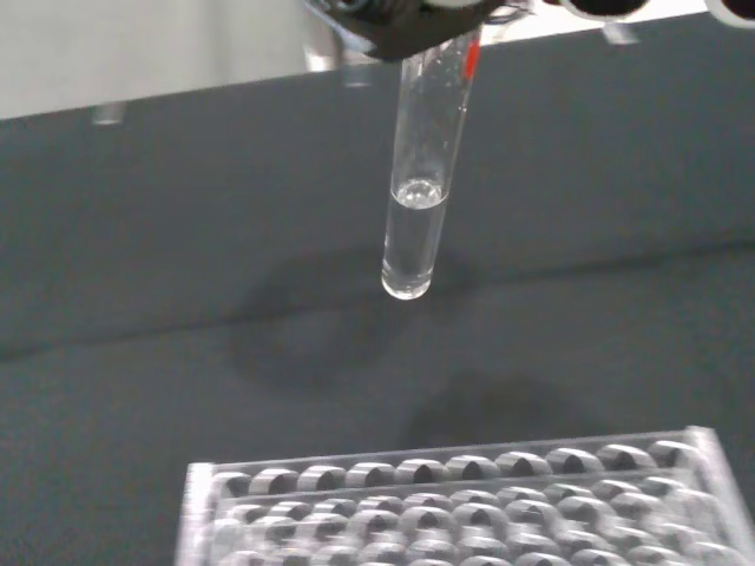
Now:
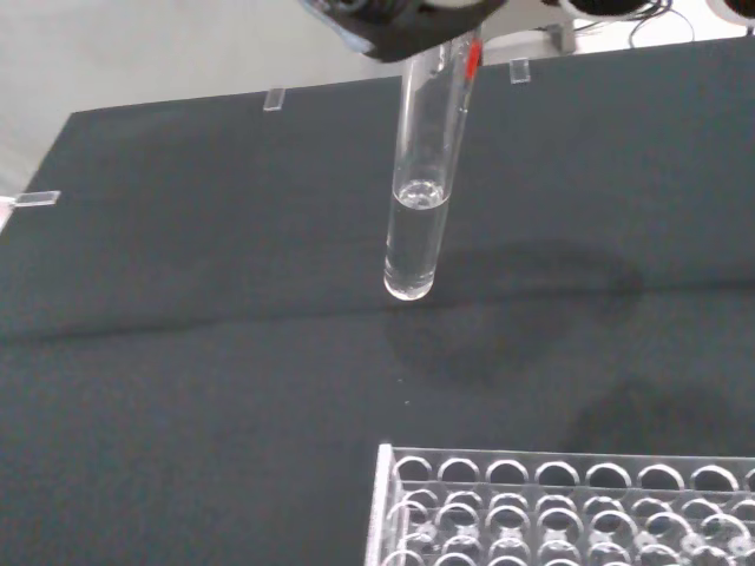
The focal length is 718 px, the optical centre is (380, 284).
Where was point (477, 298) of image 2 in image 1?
[315, 304]
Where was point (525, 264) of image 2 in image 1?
[364, 266]
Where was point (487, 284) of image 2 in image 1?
[326, 289]
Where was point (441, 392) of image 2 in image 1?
[277, 402]
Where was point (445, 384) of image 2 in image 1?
[280, 394]
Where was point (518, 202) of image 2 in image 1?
[358, 205]
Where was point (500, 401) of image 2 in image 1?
[335, 405]
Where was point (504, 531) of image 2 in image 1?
[329, 537]
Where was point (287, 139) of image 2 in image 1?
[125, 153]
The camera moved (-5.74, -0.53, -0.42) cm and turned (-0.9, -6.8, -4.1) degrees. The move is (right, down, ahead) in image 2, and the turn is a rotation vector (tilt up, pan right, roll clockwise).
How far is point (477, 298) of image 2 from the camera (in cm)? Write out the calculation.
Match in image 1: (315, 304)
Lens distortion: small
Without the rotation = (315, 304) rotated by (0.9, 6.8, 4.1) degrees = (399, 291)
Shift in x = 399 − 477 = -78 px
Pixels from centre = 399 − 380 = 19 px
Depth = (focal length × move right − pixels from centre × move ahead) ÷ shift = (718 × (-5.74) − 19 × (-0.42)) ÷ (-78) = (-4121.32 − (-7.98)) ÷ (-78) = -4113.34 ÷ (-78) = 52.7 cm
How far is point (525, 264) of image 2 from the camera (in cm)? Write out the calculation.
Match in image 1: (364, 266)
Lens distortion: small
Without the rotation = (364, 266) rotated by (0.9, 6.8, 4.1) degrees = (451, 257)
Shift in x = 451 − 525 = -74 px
Pixels from centre = 451 − 380 = 71 px
Depth = (focal length × move right − pixels from centre × move ahead) ÷ shift = (718 × (-5.74) − 71 × (-0.42)) ÷ (-74) = (-4121.32 − (-29.82)) ÷ (-74) = -4091.5 ÷ (-74) = 55.3 cm
